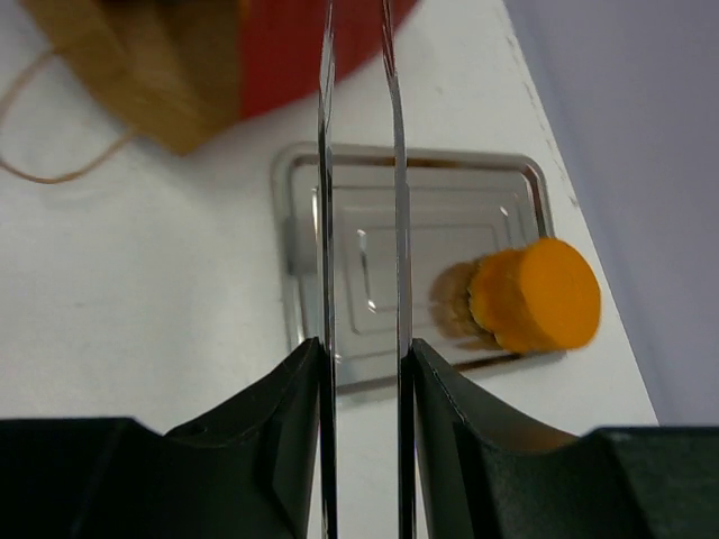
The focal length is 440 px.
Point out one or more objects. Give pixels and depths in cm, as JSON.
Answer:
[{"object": "metal tray", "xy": [449, 213], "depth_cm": 50.4}]

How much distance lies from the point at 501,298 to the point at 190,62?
370 millimetres

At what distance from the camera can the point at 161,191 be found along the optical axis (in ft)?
1.26

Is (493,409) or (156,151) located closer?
(493,409)

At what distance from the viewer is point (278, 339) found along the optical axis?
15.96 inches

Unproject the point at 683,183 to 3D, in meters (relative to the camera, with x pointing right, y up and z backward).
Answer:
(0.363, 0.107, -0.503)

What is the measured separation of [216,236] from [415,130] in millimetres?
253

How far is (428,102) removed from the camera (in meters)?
0.52

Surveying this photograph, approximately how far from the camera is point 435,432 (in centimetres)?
9.9

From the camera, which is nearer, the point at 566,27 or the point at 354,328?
the point at 354,328

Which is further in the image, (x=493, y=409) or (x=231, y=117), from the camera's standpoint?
(x=231, y=117)

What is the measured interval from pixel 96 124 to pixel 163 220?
0.10 metres

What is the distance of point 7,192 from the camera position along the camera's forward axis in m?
0.34

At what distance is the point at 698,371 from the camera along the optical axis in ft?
1.83

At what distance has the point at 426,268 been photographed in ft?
1.57

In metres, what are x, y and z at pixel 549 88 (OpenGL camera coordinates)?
(0.248, 0.258, -0.600)

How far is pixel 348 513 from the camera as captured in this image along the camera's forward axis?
408mm

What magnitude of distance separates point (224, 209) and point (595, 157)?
0.48 m
